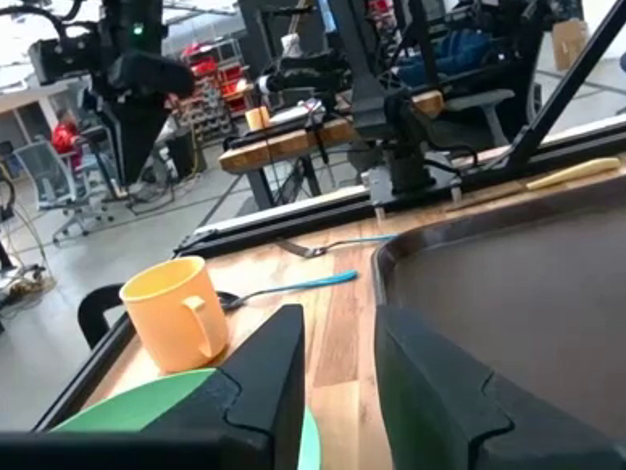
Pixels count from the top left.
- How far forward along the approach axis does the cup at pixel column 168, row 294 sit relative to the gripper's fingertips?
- 0.334 m.
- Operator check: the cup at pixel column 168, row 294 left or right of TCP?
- Left.
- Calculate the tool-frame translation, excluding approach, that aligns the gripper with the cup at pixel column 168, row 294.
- Left 0.130 m, down 0.152 m.
